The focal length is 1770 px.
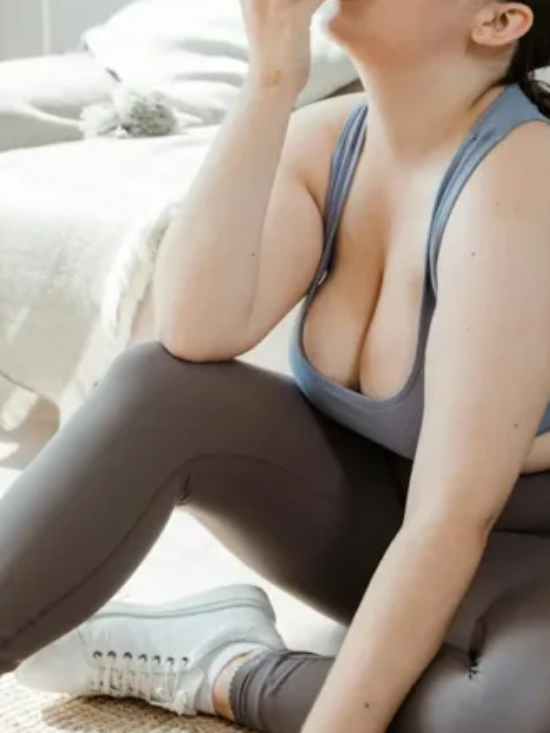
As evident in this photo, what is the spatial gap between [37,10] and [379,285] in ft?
7.95

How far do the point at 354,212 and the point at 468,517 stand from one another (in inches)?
14.5

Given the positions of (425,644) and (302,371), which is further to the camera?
(302,371)

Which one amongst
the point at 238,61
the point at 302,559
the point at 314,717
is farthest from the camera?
the point at 238,61

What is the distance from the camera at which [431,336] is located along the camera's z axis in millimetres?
1450

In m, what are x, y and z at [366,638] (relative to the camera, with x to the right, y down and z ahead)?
(0.07, 0.21, 1.37)

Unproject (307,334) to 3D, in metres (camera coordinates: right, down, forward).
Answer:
(0.03, -0.03, 1.65)

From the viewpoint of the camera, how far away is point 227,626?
5.55 feet

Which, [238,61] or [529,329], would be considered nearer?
[529,329]

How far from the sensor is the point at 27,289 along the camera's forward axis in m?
2.30

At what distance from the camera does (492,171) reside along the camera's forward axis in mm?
1471

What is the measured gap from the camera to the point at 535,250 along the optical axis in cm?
143

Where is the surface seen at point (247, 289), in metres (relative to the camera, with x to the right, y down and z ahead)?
(-0.02, -0.07, 1.57)

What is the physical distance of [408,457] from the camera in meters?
1.57

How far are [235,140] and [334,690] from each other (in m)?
0.50

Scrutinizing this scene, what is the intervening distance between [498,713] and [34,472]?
1.42ft

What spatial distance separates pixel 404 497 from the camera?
5.42ft

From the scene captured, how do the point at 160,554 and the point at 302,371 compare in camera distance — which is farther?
the point at 160,554

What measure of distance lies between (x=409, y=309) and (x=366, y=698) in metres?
0.36

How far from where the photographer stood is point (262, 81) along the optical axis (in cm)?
155

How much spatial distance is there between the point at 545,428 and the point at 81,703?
524mm

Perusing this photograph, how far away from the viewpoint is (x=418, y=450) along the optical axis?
142 cm

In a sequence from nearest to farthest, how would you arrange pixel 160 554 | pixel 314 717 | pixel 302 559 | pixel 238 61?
pixel 314 717 → pixel 302 559 → pixel 160 554 → pixel 238 61
